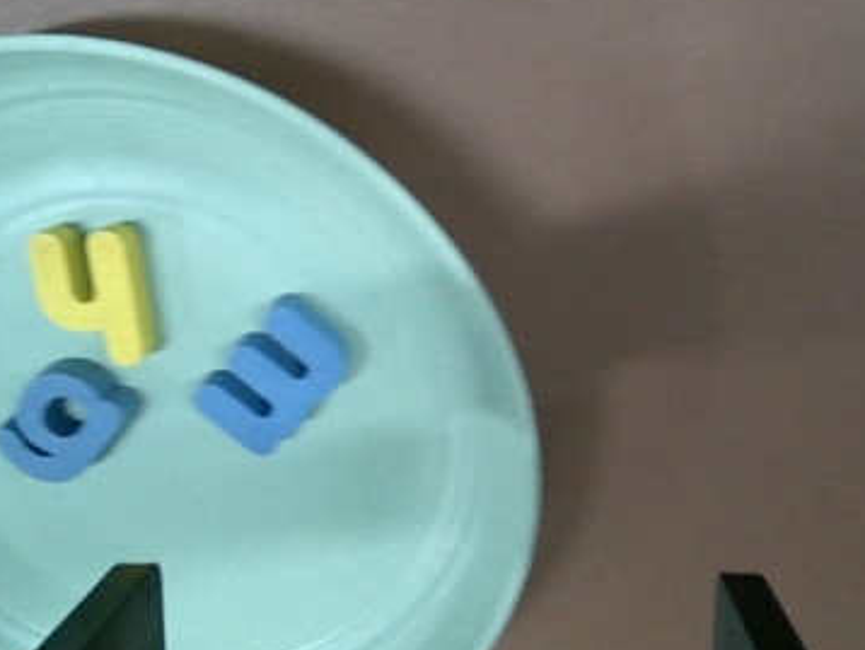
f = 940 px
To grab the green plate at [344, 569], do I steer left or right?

left

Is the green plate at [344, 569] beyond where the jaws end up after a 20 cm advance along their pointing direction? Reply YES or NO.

NO

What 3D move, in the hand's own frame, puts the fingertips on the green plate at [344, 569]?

3.1 cm to the left, 2.6 cm down and 8.2 cm forward

